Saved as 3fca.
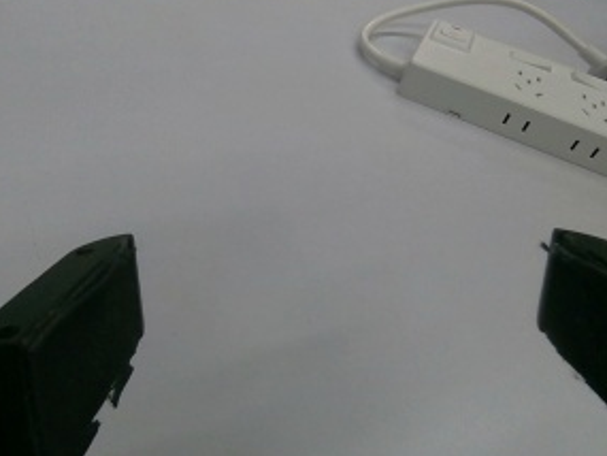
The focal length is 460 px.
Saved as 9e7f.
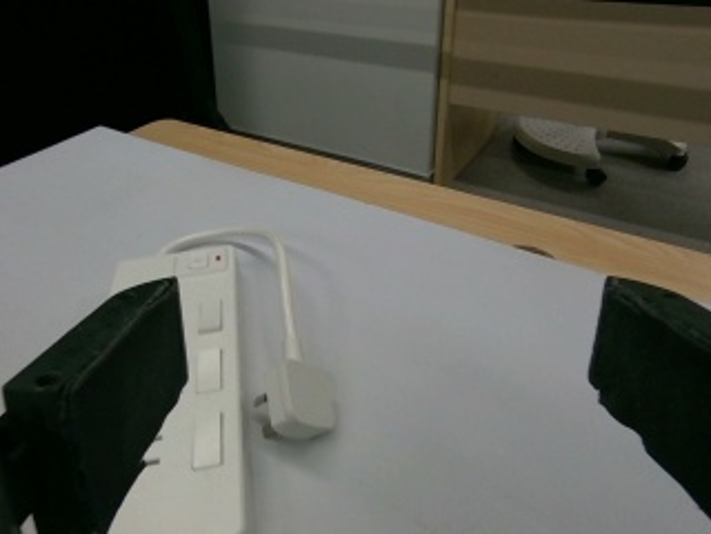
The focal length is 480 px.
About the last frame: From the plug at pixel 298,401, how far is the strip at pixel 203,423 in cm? 4.8
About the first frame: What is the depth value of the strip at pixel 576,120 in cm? 28.0
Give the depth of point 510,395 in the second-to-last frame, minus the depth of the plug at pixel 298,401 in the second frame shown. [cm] -7.1
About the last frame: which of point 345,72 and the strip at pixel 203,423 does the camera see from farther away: point 345,72
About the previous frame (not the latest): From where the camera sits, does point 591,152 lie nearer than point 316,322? no
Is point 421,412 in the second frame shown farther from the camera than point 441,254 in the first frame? yes
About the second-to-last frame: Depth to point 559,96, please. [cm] 29.7
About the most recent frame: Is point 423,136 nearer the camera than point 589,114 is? no
